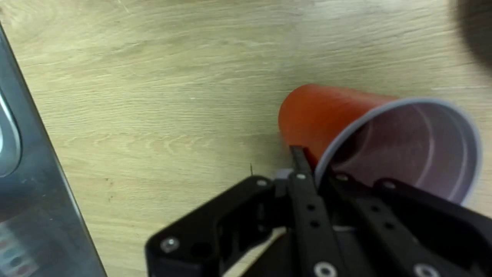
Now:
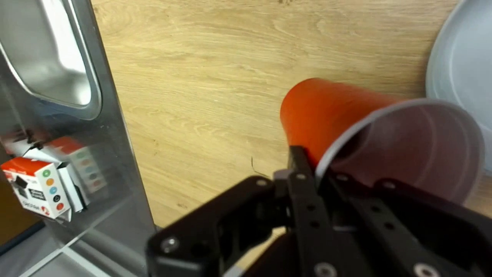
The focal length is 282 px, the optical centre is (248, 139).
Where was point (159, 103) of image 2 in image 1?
[109, 124]
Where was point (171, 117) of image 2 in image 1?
[129, 138]
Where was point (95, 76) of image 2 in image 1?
[8, 109]
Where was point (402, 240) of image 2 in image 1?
on the gripper
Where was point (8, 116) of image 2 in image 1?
out of view
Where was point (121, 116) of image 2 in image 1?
[53, 158]
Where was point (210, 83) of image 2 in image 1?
[182, 76]
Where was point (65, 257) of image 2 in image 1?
out of view
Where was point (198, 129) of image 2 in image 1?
[170, 146]
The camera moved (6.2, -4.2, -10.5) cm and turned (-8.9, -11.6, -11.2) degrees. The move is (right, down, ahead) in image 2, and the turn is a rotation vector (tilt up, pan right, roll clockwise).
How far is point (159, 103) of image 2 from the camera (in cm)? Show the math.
Match in image 1: (109, 124)
Lens distortion: small
With the camera's turn undone = (109, 124) rotated by (8.9, 11.6, 11.2) degrees = (181, 62)
Disparity in y = 62 - 103 = -41 px
Pixels from centre = 62 - 139 = -77 px
Depth = (focal length * move down - pixels from centre * move ahead) / disparity = (282 * (-4.2) - (-77) * (-10.5)) / (-41) = (-1184.4 - 808.5) / (-41) = -1992.9 / (-41) = 48.6 cm
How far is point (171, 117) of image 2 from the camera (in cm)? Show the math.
Match in image 1: (129, 138)
Lens distortion: small
With the camera's turn undone = (129, 138) rotated by (8.9, 11.6, 11.2) degrees = (197, 78)
Disparity in y = 78 - 117 = -39 px
Pixels from centre = 78 - 139 = -61 px
Depth = (focal length * move down - pixels from centre * move ahead) / disparity = (282 * (-4.2) - (-61) * (-10.5)) / (-39) = (-1184.4 - 640.5) / (-39) = -1824.9 / (-39) = 46.8 cm
